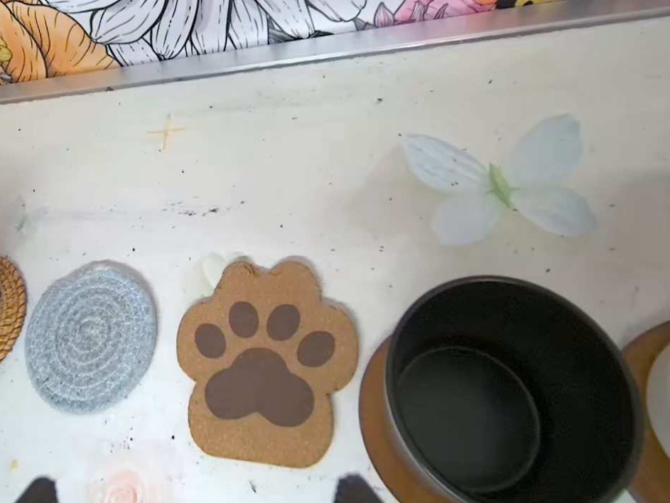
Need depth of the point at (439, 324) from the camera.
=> It's roughly 26.1 cm from the lens.
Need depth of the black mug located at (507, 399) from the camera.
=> It's roughly 29.1 cm from the lens.
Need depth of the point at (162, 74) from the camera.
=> It's roughly 42.2 cm from the lens.
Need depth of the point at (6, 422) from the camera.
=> It's roughly 30.5 cm from the lens.
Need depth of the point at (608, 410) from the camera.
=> It's roughly 21.8 cm from the lens.
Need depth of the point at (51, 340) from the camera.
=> It's roughly 32.0 cm from the lens.
